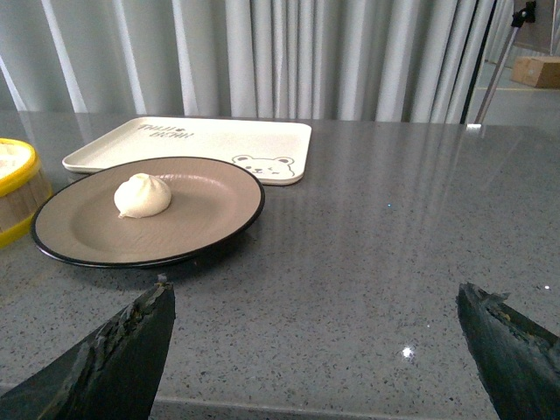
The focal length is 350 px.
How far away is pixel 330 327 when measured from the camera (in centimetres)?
27.4

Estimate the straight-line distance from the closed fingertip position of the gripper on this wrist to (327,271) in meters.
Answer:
0.239

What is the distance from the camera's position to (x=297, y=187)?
19.34 inches

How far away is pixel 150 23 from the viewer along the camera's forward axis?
0.732 m

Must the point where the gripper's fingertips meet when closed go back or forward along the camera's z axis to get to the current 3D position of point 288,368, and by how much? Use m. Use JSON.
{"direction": "forward", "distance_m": 0.142}

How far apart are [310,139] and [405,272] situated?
1.313ft

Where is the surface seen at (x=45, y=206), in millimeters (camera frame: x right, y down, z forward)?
(-234, -7, 343)

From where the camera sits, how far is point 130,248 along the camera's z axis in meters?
0.324

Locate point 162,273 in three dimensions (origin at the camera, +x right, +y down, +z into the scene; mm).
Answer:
(-113, 57, 332)

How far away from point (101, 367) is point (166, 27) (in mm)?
832

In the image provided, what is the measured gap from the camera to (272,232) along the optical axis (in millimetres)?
393

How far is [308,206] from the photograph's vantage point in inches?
17.56

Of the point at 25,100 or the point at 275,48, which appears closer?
the point at 275,48

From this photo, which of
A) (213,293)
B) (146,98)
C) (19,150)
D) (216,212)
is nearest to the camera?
(213,293)

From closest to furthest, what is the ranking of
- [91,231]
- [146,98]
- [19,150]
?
[91,231] < [19,150] < [146,98]

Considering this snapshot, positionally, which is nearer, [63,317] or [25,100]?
[63,317]

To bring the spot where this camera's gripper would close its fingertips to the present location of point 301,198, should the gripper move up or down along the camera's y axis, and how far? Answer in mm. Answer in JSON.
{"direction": "up", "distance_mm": 44}

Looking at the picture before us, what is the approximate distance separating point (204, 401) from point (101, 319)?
0.389 ft

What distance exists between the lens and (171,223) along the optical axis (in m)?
0.365

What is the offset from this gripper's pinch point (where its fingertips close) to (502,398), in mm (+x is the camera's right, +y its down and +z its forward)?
(45, 22, -18)

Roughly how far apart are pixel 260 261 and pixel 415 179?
0.293 meters

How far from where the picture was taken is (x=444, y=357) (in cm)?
25.0

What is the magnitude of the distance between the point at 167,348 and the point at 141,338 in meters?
0.018

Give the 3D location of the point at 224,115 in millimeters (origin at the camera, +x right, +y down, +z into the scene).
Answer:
(-133, -235, 832)

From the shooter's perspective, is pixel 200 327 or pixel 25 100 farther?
pixel 25 100

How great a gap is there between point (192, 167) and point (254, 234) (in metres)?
0.127

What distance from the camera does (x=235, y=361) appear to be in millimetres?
247
